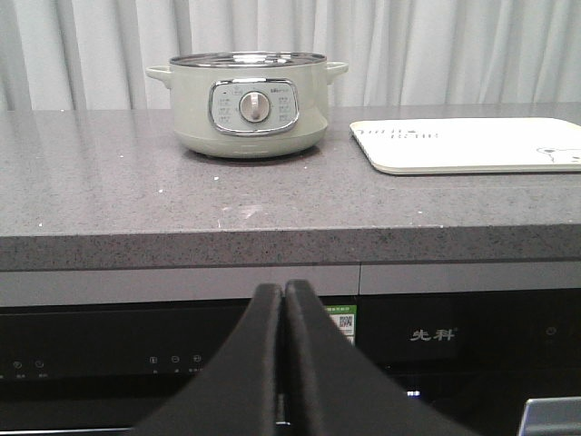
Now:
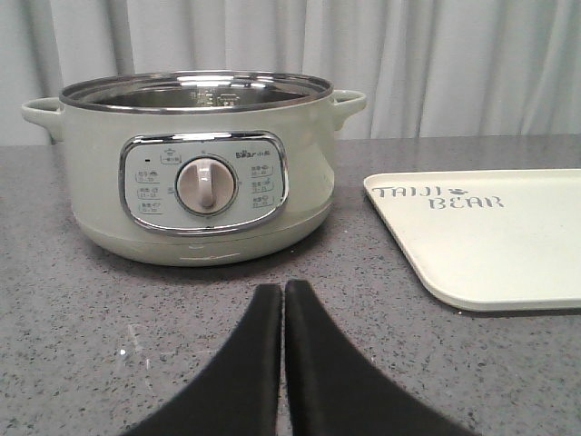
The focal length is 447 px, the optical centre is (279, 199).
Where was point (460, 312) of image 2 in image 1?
[389, 174]
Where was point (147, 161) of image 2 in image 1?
[224, 93]
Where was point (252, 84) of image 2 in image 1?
[278, 60]
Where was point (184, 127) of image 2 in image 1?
[244, 75]
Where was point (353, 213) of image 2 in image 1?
[341, 142]
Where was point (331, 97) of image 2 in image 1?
[325, 64]
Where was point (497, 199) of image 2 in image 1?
[436, 134]
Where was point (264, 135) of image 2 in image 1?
[285, 80]
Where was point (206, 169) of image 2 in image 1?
[255, 97]
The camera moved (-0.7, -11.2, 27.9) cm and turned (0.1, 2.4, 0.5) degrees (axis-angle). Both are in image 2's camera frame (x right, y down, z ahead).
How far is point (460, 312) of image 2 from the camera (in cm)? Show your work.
In image 1: (389, 174)
Lens distortion: small
Corrected for the turn = (389, 174) rotated by (-0.1, -2.4, -0.5) degrees = (369, 174)
Parallax in y = 174 - 312 = -138 px
Pixels from centre = 174 - 199 = -25 px
Depth = (focal length × move down - pixels from centre × move ahead) / parallax = (447 × (-11.2) - (-25) × 27.9) / (-138) = (-5006.4 - (-697.5)) / (-138) = -4308.9 / (-138) = 31.2 cm
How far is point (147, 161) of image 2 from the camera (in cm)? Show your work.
In image 1: (224, 93)
Lens distortion: small
Corrected for the turn = (224, 93) rotated by (-0.1, -2.4, -0.5) degrees = (204, 94)
Parallax in y = 94 - 161 = -67 px
Pixels from centre = 94 - 199 = -105 px
Depth = (focal length × move down - pixels from centre × move ahead) / parallax = (447 × (-11.2) - (-105) × 27.9) / (-67) = (-5006.4 - (-2929.5)) / (-67) = -2076.9 / (-67) = 31.0 cm
